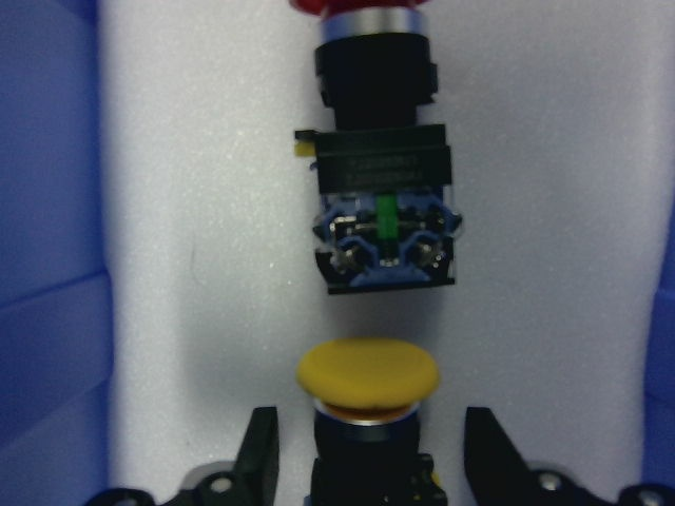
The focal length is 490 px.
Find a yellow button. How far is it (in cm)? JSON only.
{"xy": [366, 375], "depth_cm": 12.7}
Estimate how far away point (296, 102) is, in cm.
14.5
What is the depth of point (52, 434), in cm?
12.6
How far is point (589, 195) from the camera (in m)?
0.149
